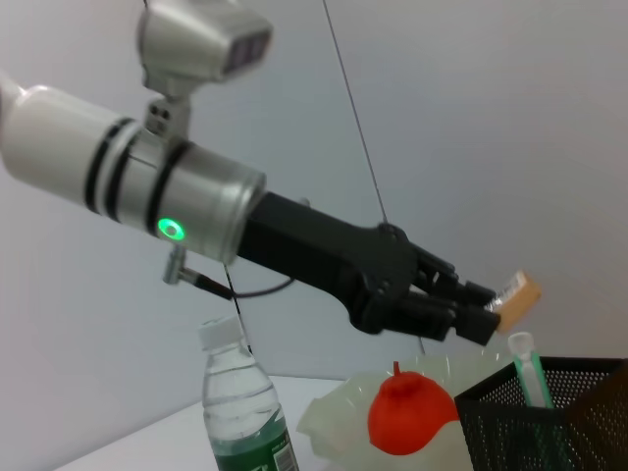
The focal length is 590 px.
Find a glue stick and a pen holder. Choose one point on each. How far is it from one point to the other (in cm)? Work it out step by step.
Glue stick: pixel (530, 371), depth ≈ 37.5 cm
Pen holder: pixel (549, 423), depth ≈ 30.3 cm
Offset in the image plane ≈ 1.8 cm
Depth offset = 37.5 − 30.3 = 7.2 cm
Straight-line distance = √(offset in the image plane² + depth offset²) = √(1.8² + 7.2²) = 7.4 cm
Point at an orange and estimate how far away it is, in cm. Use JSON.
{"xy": [404, 415], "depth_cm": 52.7}
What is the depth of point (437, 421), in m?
0.521
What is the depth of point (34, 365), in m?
0.852
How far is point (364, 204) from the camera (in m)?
0.728
